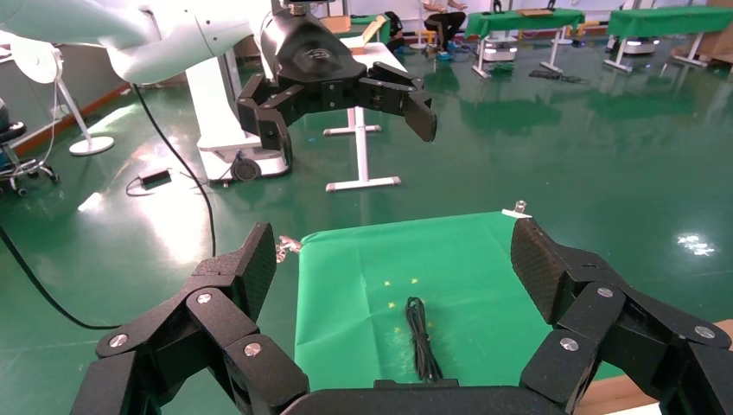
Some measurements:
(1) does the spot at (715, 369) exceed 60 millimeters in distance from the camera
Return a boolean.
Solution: True
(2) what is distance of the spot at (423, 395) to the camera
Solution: 69 millimeters
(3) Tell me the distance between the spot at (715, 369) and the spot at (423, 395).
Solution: 63 millimeters
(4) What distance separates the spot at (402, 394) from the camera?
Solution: 69 millimeters
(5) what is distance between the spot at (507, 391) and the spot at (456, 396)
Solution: 10 millimeters
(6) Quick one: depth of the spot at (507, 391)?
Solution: 69 millimeters
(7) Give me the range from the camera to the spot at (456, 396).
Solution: 69 millimeters
